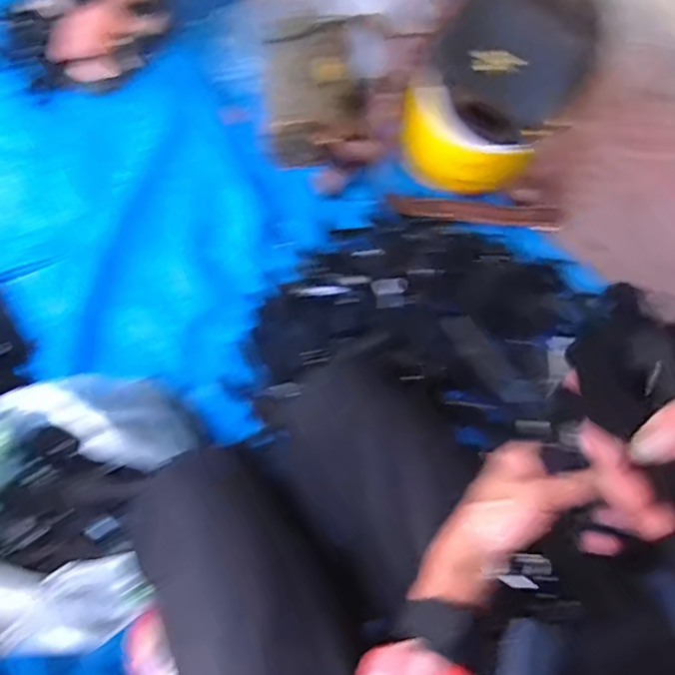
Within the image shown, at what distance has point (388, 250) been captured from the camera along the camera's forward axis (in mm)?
876

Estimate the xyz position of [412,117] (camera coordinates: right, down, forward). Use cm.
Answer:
(10.8, -31.4, 83.4)

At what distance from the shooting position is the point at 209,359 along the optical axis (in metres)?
0.854

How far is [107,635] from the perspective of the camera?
64.8 centimetres

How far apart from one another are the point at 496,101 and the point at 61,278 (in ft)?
2.291

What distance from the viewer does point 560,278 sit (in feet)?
2.868

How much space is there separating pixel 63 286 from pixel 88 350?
12.7 cm

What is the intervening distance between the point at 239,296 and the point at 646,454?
0.711 meters

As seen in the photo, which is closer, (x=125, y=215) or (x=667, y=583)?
(x=667, y=583)

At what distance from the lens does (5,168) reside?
3.196ft

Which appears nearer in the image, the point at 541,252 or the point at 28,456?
the point at 28,456

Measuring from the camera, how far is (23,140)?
1.000m

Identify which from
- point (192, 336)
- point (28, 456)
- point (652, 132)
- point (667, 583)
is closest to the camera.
point (667, 583)

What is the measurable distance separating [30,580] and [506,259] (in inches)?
28.78

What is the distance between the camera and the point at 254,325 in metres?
0.877

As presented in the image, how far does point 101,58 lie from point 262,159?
1.097 ft

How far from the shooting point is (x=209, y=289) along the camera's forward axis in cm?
89.5

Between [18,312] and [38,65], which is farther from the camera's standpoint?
[38,65]

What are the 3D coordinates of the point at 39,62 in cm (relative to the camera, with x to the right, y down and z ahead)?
(-55.4, -51.2, 108.6)

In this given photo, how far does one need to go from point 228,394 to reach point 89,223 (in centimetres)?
37.2

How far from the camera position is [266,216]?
934 mm

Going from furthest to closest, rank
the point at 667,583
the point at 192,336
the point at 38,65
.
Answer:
the point at 38,65 > the point at 192,336 > the point at 667,583

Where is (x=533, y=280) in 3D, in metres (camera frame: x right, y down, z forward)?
(0.293, -0.086, 0.872)
